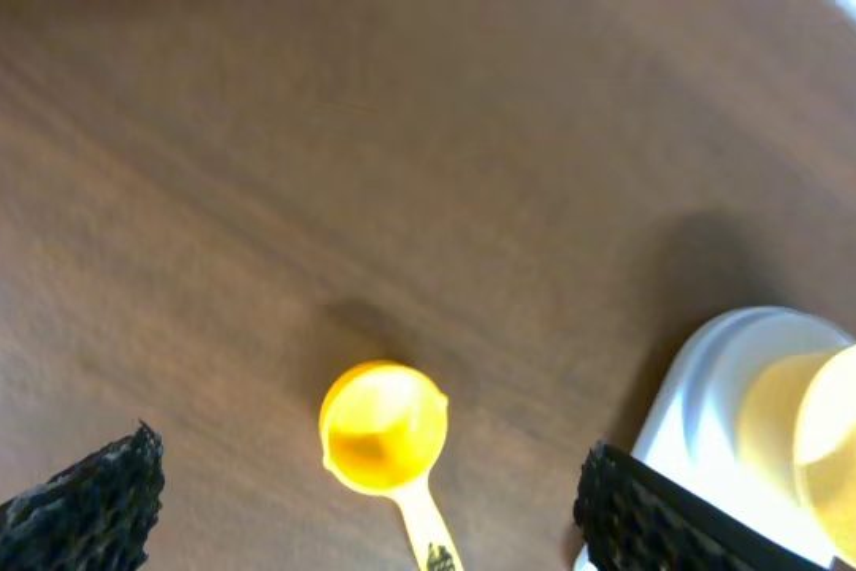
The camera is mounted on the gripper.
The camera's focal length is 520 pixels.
Which direction of camera yaw, left or right, would take the white scale at pixel [720, 398] farther from the middle of the image? left
Is the white scale at pixel [720, 398] more or less of a hazard to an arm working on the left side of the view than to one on the right? less
